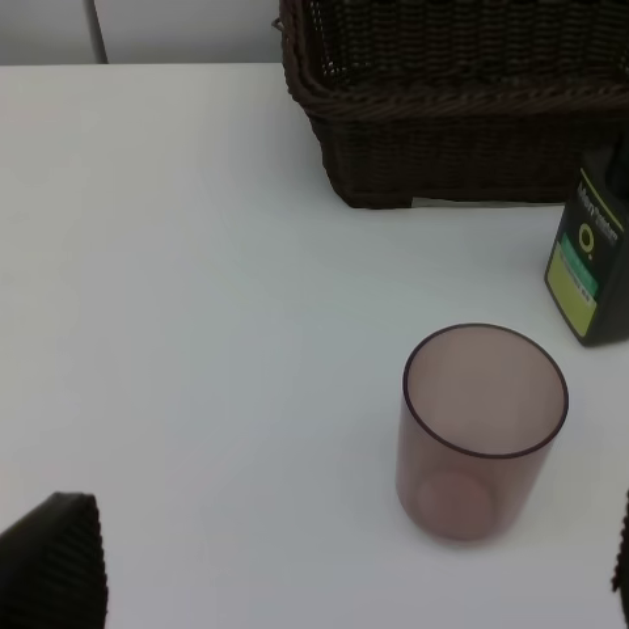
- Say whether the cup at pixel (485, 393) is less than 0.1m from the pincer tips. (Y/N)
- N
- Say whether the dark brown basket at pixel (433, 98) is less than 0.2m from the pincer tips. (Y/N)
- N
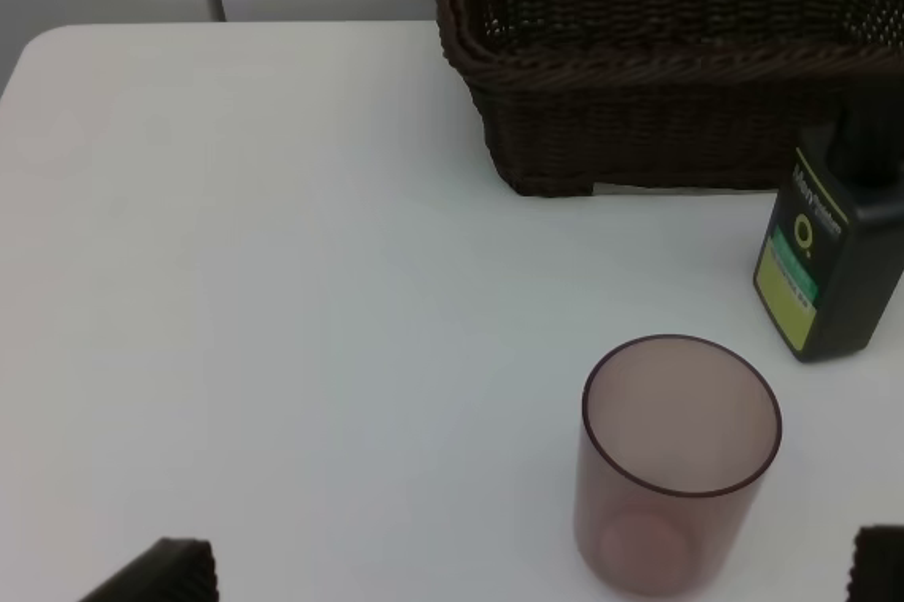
- Say whether the dark brown basket at pixel (619, 62) is less than 0.74m from the pincer tips. (Y/N)
- Y
- Say whether the cup at pixel (682, 425) is less than 0.5m from the pincer tips. (Y/N)
- Y
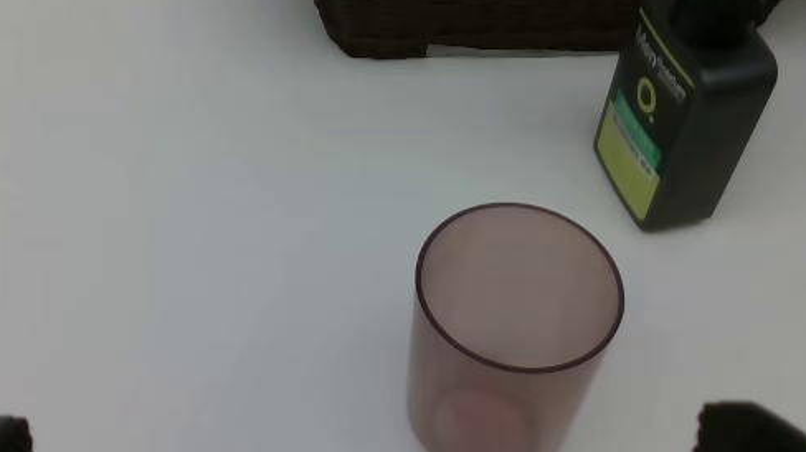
- Say whether the cup at pixel (519, 291) is less than 0.1m from the pincer tips. (Y/N)
- N
- Say whether the bottle at pixel (696, 76) is less than 0.73m from the pincer tips. (Y/N)
- Y
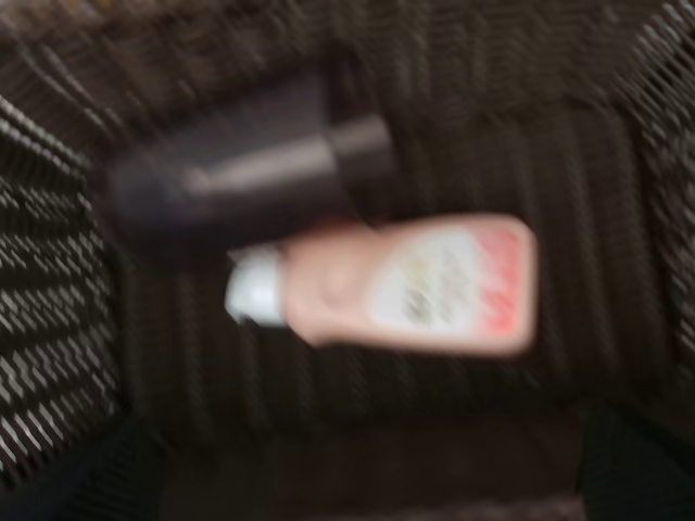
- Say whether the bottle at pixel (440, 284) is less than 0.06m from the pincer tips. (Y/N)
- N
